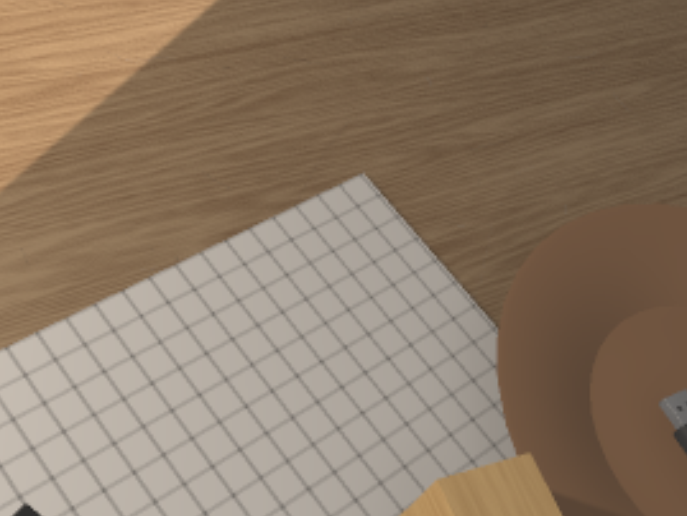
**How far away does pixel (632, 80) sit from the point where this was shot? (in mm) Leave out the unit.**
551

**From where this photo was taken, how far away is pixel (675, 473)? (in mm) Leave out the unit.**
420

**Work out how far pixel (430, 287) is from pixel (52, 226). (in mm) Leave out the unit.**
146

**What distance is pixel (328, 404) from the camera at? (in mm) Leave out the unit.**
391

